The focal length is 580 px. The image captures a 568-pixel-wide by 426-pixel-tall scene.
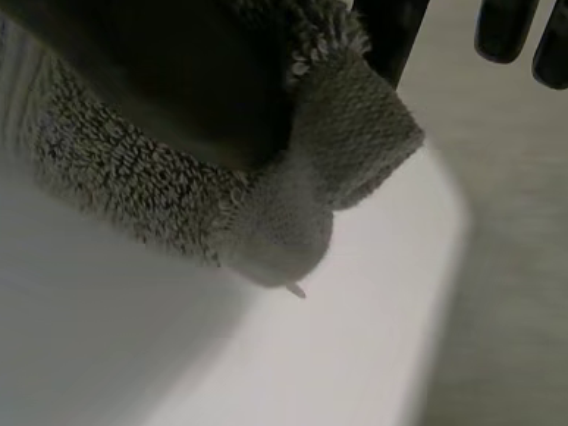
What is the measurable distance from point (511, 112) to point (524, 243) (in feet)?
0.514

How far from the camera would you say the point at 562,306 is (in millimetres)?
669

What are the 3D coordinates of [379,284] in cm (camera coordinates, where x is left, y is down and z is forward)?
(-6.8, 5.1, 40.9)

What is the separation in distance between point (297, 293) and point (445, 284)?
0.769ft

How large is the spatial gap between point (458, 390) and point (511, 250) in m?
0.225

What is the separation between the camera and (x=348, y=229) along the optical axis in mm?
405

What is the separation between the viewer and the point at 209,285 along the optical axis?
0.901 ft

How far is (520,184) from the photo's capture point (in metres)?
0.635

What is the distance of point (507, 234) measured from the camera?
2.174 ft

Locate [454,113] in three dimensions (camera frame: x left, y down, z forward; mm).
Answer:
(-191, -111, 636)

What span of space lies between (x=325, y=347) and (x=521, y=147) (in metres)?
0.405

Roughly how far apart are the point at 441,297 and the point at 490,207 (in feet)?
0.708

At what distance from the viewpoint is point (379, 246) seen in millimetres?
435

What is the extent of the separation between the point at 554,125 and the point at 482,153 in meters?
0.081

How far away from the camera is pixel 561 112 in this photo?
0.591 m

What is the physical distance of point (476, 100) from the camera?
2.037ft

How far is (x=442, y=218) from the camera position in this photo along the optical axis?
0.578 metres

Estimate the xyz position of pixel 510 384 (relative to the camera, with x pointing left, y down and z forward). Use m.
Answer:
(-0.297, 0.225, 0.736)
